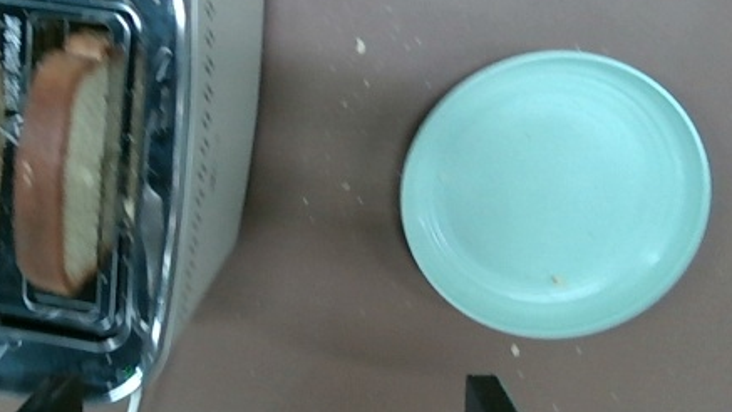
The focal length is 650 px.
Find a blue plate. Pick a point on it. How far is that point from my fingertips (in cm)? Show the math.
Where the fingertips would meet: at (276, 387), depth: about 16.4 cm
Blue plate: at (555, 185), depth: about 44.4 cm
Forward = object depth - fingertip depth = 44.4 - 16.4 = 28.0 cm
Right of the fingertips: about 17.4 cm
Down from the fingertips: about -3.3 cm
Total distance = sqrt(forward^2 + right^2 + down^2) = sqrt(28.0^2 + 17.4^2 + (-3.3)^2) = 33.1 cm
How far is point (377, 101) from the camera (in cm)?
45.0
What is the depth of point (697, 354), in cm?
47.0
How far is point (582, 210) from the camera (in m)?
0.446
